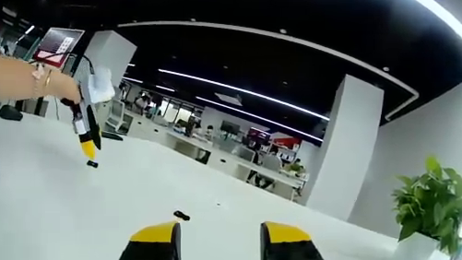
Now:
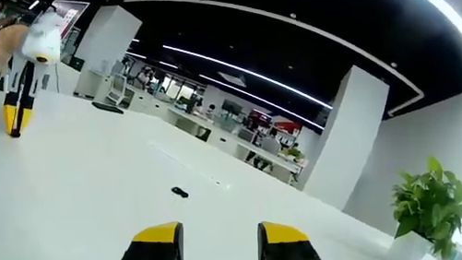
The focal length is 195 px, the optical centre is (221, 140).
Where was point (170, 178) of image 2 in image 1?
[171, 201]
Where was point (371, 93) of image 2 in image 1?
[366, 100]
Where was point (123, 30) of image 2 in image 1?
[118, 55]
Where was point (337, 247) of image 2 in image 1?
[341, 256]
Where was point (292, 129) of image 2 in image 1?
[292, 144]
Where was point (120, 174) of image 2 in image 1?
[123, 199]
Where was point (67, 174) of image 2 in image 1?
[73, 199]
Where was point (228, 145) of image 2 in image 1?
[228, 165]
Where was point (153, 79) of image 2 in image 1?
[151, 103]
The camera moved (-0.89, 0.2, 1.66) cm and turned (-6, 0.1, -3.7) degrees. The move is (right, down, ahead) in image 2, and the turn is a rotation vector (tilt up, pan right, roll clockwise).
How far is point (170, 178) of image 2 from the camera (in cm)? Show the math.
Match in image 1: (171, 201)
Lens distortion: small
With the camera's turn undone = (171, 201) rotated by (6, -0.1, 3.7) degrees = (169, 176)
Disparity in y = 176 - 178 = -2 px, too small to triangulate
Depth ≈ 39.6 cm
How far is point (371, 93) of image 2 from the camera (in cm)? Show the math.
Match in image 1: (366, 100)
Lens distortion: too large to triangulate
Depth ≈ 191.4 cm
